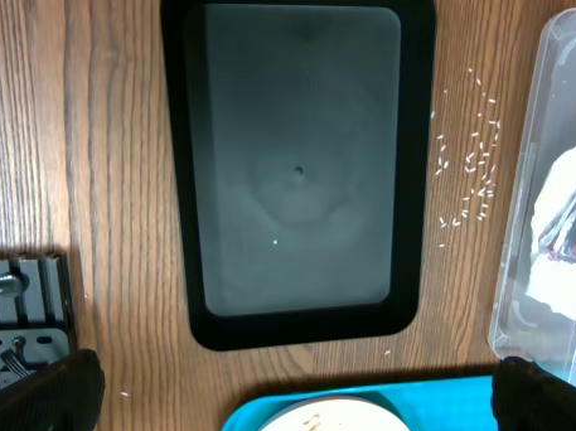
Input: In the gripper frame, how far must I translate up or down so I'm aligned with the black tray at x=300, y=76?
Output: 39 millimetres up
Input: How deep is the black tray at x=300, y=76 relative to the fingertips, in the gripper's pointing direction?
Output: 264 millimetres
